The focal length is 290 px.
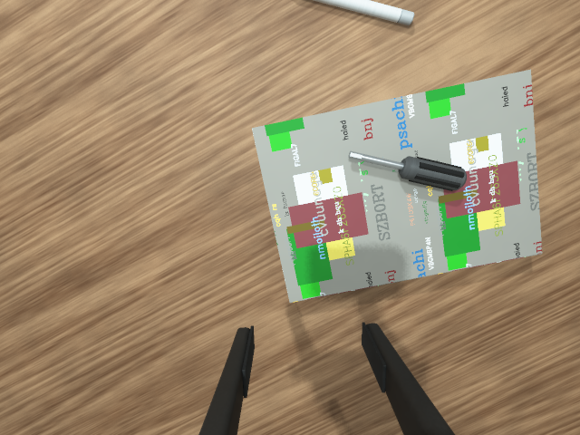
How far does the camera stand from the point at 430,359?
0.312 metres

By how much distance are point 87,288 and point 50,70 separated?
0.676ft

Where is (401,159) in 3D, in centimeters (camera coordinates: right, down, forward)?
(9.5, -4.9, 25.1)

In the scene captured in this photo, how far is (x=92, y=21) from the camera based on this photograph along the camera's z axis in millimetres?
255

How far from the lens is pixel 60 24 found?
10.04 inches

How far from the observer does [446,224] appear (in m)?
0.261

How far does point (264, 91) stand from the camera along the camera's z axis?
0.872 feet

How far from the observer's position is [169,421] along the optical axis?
0.321 meters

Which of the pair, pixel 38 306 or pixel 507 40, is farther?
pixel 38 306

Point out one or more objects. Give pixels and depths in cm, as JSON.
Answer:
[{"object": "screwdriver", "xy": [421, 170], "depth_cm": 23.3}, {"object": "book", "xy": [393, 216], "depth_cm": 25.9}, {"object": "pen", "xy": [374, 10], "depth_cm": 24.7}]

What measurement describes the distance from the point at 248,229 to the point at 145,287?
4.77 inches

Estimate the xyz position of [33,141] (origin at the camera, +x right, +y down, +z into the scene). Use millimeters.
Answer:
(-237, -70, 271)

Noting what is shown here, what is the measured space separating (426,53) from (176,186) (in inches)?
10.19

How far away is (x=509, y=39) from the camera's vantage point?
0.854 ft

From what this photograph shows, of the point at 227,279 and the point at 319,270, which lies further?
the point at 227,279

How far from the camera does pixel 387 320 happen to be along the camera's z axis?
30.4 centimetres

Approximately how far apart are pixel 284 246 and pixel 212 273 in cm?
8.4
